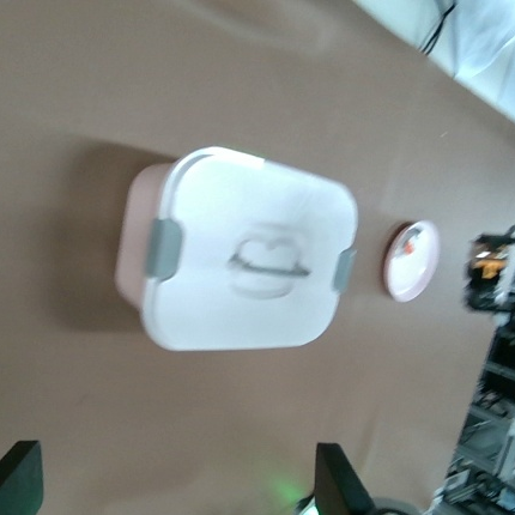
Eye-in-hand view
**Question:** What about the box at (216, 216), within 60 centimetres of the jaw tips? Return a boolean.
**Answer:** True

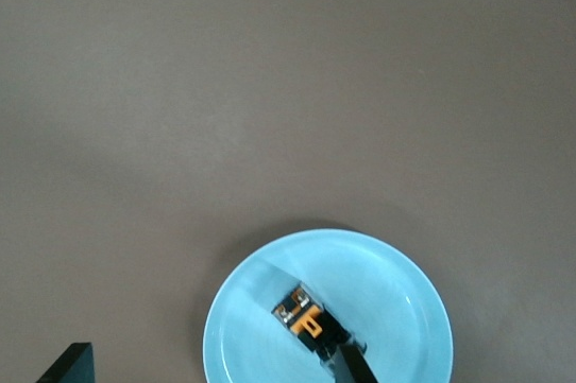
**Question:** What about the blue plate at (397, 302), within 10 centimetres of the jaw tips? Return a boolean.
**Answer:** False

